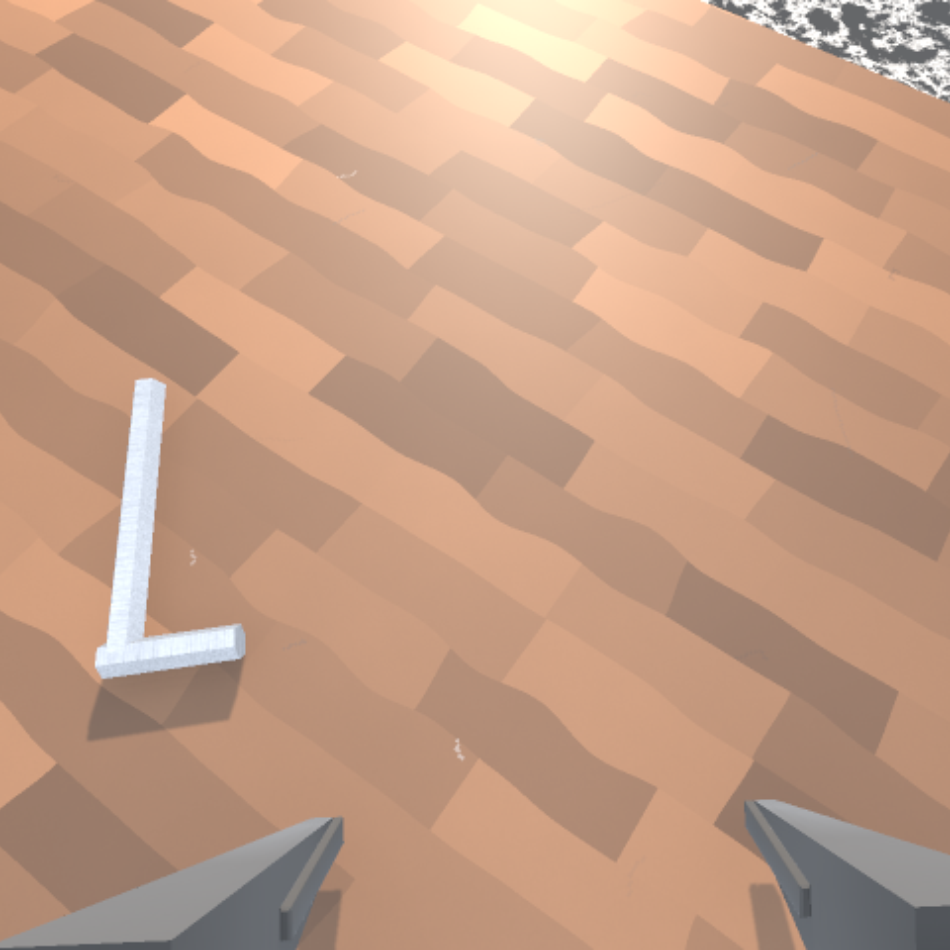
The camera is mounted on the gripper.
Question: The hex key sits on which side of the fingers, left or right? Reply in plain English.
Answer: Left for the hex key.

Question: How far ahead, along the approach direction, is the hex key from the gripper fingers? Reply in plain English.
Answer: The hex key: 2.3 cm.

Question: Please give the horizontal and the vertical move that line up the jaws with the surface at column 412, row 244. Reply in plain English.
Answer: Needs 3.9 cm left and 14.0 cm up to point at the surface at column 412, row 244.

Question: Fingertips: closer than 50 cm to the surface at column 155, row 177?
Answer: yes

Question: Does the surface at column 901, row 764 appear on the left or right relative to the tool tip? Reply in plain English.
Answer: right

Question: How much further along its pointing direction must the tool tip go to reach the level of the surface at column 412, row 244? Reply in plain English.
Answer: 7.3 cm in the pointing direction.

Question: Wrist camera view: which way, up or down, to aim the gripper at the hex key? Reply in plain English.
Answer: Up, in its own frame.

